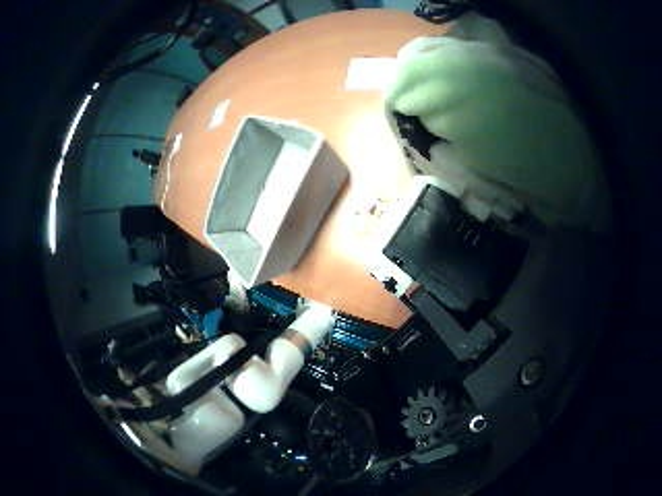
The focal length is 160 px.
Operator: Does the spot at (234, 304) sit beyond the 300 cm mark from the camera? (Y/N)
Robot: N
